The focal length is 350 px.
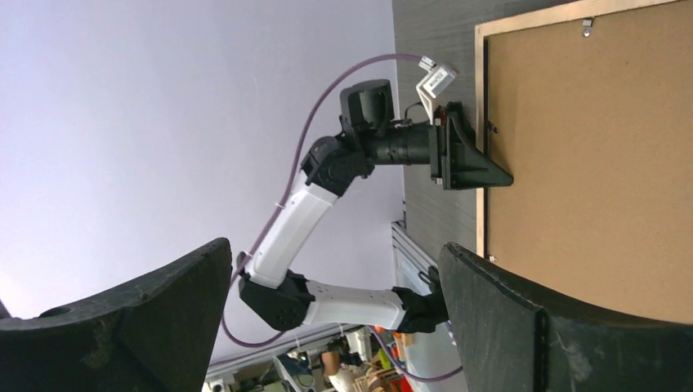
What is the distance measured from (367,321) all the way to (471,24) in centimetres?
51.4

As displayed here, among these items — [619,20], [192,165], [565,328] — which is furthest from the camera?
[192,165]

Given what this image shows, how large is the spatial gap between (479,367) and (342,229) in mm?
873

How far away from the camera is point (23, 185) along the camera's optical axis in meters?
0.71

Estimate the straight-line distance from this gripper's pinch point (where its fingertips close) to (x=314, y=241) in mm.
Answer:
817

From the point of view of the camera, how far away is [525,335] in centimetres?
7.5

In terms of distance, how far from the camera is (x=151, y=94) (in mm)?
714

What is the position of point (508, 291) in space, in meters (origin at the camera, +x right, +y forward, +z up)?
(0.040, 0.085, -0.022)

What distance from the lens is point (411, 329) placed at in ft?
2.23

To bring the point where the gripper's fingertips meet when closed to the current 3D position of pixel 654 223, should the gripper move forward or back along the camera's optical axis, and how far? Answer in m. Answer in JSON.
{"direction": "forward", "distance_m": 0.176}

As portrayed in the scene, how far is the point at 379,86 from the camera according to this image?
464 mm

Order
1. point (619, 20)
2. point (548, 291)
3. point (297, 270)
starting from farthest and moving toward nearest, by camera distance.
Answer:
1. point (297, 270)
2. point (619, 20)
3. point (548, 291)

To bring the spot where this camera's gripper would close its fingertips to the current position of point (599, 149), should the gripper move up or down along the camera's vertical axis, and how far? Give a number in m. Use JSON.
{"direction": "up", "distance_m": 0.071}

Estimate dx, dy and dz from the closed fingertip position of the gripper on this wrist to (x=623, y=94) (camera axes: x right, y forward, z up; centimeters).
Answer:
(26.7, 17.9, 11.8)

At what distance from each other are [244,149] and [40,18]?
1.378 feet

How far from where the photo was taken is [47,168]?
2.335 feet

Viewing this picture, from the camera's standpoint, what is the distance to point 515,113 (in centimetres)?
44.2

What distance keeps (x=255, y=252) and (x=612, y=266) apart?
45.3 centimetres

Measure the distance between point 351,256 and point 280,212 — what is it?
516 millimetres

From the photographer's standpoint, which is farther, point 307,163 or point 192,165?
point 192,165

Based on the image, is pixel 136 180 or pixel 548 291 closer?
pixel 548 291

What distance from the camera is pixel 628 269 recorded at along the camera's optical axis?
0.36 meters

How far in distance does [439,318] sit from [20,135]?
0.89 m

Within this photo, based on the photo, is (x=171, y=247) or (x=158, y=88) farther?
(x=171, y=247)

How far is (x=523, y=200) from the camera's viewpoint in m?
0.46

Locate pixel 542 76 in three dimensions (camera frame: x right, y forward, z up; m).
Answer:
(0.227, 0.399, 0.141)

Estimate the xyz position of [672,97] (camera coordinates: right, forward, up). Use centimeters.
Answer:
(27.7, 29.4, 8.6)
